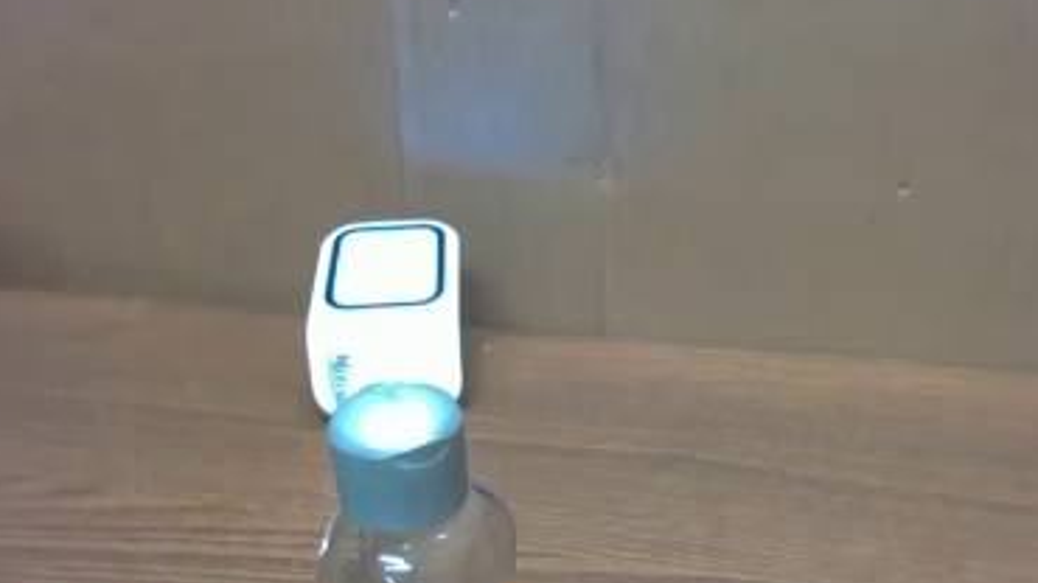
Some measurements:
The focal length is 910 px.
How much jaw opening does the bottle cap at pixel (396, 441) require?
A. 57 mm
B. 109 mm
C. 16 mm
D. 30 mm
D
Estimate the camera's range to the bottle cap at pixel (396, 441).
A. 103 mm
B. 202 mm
B
